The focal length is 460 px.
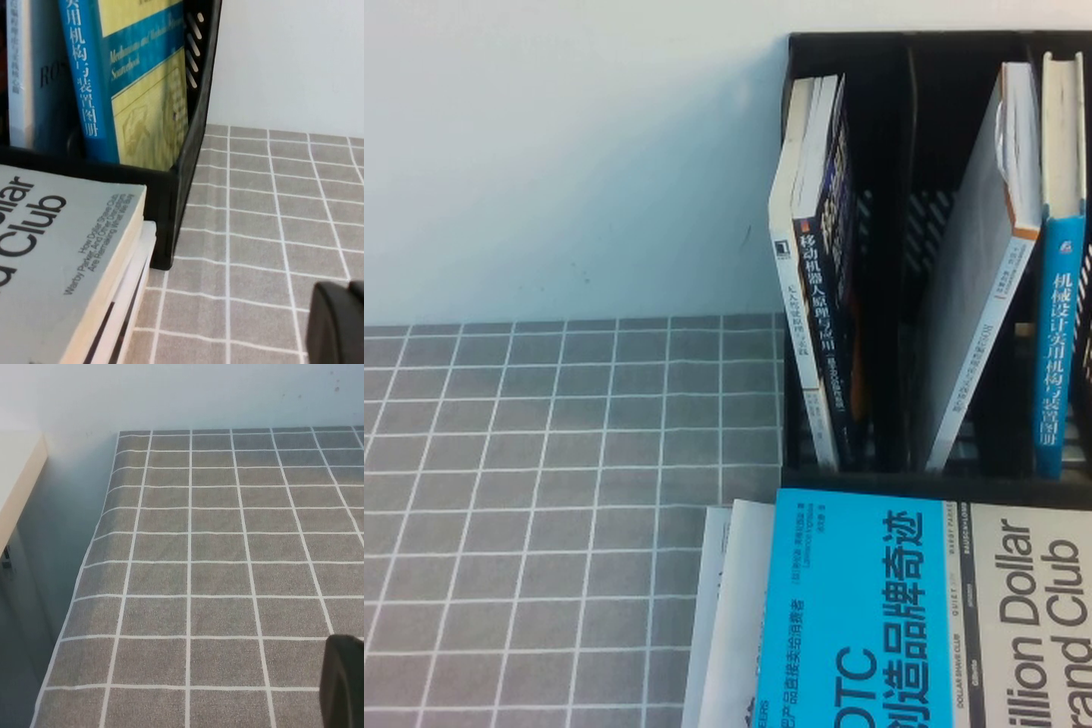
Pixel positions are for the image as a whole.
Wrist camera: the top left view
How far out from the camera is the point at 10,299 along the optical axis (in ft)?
0.719

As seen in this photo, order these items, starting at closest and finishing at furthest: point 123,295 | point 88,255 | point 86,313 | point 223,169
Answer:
1. point 86,313
2. point 88,255
3. point 123,295
4. point 223,169

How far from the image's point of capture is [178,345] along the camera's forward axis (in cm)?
31.0

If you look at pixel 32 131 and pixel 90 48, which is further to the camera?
pixel 32 131

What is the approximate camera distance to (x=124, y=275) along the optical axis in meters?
0.296

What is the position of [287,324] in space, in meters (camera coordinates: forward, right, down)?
(0.339, 0.077, 0.104)

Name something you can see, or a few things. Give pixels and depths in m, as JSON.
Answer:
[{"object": "stand", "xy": [193, 130], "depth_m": 0.386}, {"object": "cloth", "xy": [284, 198], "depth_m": 0.480}]

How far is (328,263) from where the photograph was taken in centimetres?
40.2

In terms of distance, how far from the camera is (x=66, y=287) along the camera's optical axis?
0.751 ft

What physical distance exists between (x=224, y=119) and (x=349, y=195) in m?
0.188

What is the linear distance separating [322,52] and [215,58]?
0.421 feet

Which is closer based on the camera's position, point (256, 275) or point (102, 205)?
point (102, 205)

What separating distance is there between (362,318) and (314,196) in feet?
1.334

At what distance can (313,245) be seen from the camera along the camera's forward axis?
421 millimetres

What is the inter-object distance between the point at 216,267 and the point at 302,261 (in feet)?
0.251

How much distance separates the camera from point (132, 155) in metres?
0.394

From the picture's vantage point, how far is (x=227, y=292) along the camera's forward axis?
0.358 metres

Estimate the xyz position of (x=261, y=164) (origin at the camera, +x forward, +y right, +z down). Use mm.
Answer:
(534, 92, -20)
